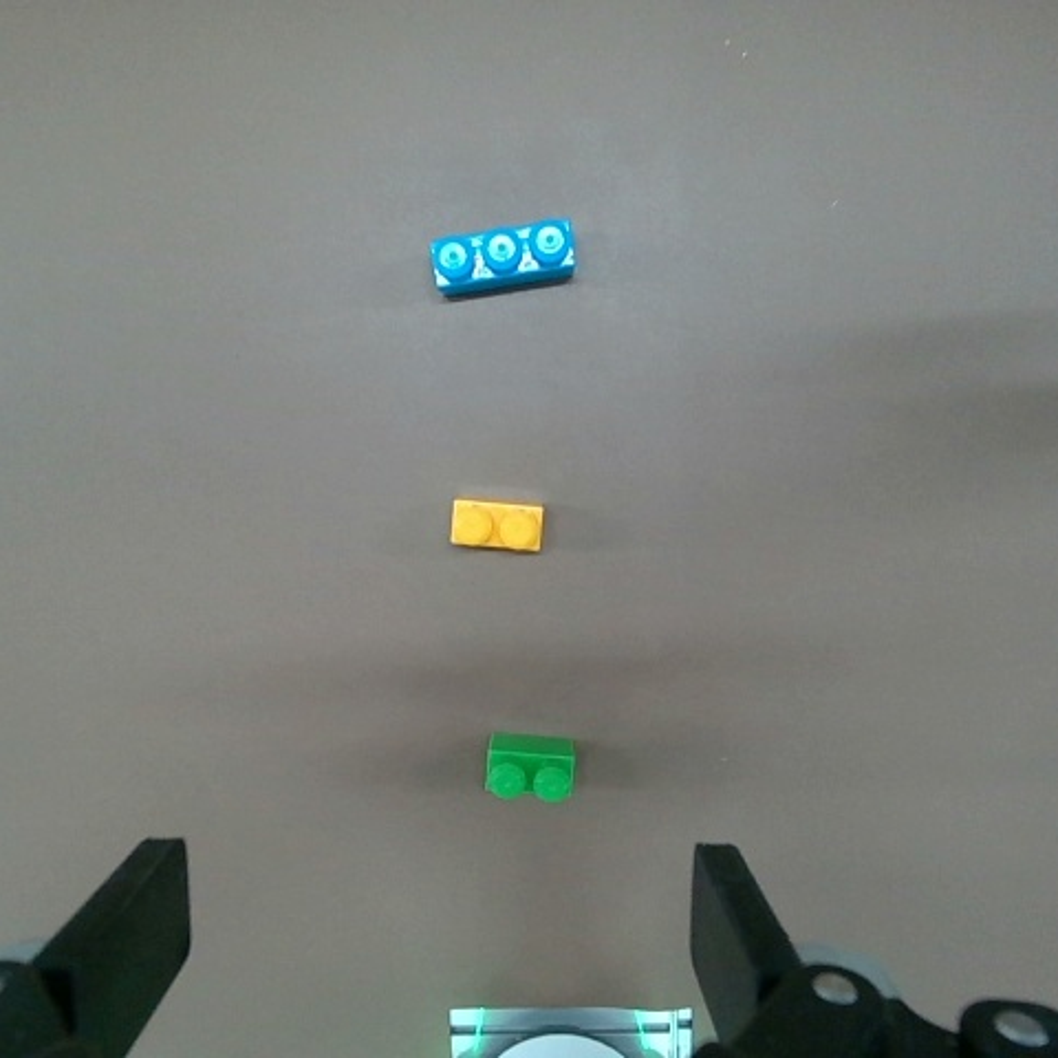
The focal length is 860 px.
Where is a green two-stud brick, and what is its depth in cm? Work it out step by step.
Location: (532, 770)
Edges: (485, 763), (573, 771)
Apparent size = √((573 - 485)² + (771 - 763)²) = 88 px
Real size ≈ 6.4 cm
Distance from the camera = focal length · real size / apparent size = 860 · 6.4 / 88 = 62.5 cm
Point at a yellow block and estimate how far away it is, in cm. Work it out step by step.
Location: (497, 525)
Edges: (453, 522), (543, 529)
Apparent size = √((543 - 453)² + (529 - 522)²) = 90 px
Real size ≈ 6.2 cm
Distance from the camera = focal length · real size / apparent size = 860 · 6.2 / 90 = 59.2 cm
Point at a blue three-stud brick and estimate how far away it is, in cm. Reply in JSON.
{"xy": [501, 256], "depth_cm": 56.6}
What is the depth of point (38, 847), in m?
0.683
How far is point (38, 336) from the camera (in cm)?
62.2
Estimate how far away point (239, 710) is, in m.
0.659
